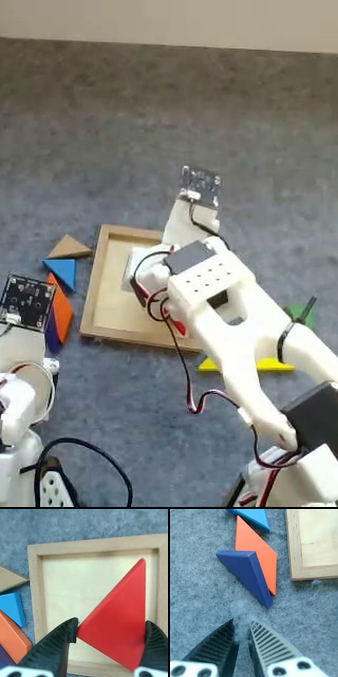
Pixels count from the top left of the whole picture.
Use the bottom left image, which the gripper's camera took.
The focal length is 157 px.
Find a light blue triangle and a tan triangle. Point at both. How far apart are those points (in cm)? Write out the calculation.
Light blue triangle: at (9, 605), depth ≈ 16.0 cm
Tan triangle: at (6, 579), depth ≈ 15.7 cm
Gap across the image ≈ 2.6 cm
Depth gap = 16.0 − 15.7 = 0.3 cm
Straight-line distance = √(gap across the image² + depth gap²) = √(2.6² + 0.3²) = 2.6 cm
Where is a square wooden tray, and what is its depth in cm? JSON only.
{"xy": [100, 541], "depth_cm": 12.7}
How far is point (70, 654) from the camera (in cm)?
15.8
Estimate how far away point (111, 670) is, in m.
0.14
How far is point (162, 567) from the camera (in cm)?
11.8
